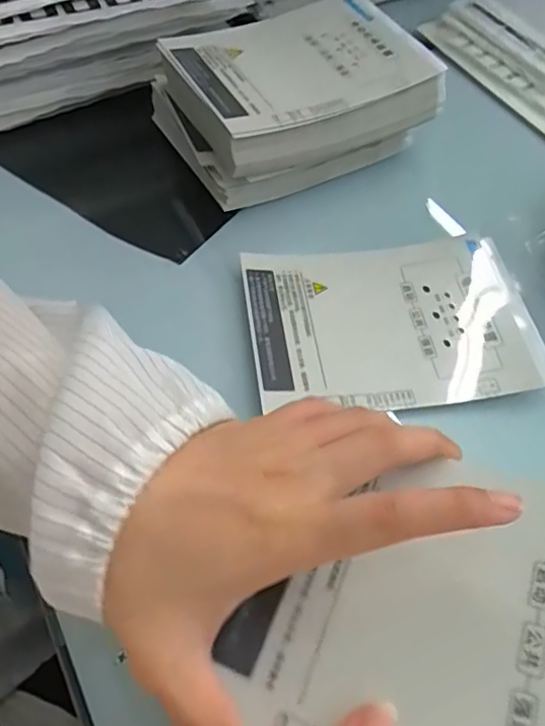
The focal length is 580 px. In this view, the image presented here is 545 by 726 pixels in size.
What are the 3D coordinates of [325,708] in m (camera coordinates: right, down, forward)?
(0.019, 0.127, 0.222)

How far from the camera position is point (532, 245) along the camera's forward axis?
0.43 m

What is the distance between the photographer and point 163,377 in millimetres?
250

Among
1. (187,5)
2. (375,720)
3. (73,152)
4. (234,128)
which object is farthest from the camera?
(73,152)

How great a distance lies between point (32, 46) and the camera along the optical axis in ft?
1.36

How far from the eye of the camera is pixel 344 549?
0.22 m

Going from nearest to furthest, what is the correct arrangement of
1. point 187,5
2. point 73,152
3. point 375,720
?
point 375,720, point 187,5, point 73,152

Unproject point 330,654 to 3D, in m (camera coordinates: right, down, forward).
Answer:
(0.022, 0.113, 0.233)

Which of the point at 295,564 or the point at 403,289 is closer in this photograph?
the point at 295,564

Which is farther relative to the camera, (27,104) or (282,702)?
(27,104)

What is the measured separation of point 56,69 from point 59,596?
1.381 ft

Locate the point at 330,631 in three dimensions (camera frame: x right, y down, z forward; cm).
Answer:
(2.3, 10.6, 23.7)

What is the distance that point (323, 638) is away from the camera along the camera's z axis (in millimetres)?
236

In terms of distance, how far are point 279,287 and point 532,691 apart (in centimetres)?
26.5

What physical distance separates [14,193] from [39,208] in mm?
27

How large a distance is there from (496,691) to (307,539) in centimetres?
8.4

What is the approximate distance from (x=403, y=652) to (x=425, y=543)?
0.137 ft

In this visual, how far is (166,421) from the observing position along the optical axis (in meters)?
0.24

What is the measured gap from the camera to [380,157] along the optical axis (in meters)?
0.48

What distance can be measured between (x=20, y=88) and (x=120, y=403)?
1.206ft

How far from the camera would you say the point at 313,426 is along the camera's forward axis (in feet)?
0.83

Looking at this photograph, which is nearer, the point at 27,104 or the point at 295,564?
the point at 295,564

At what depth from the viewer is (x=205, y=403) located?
0.26 meters
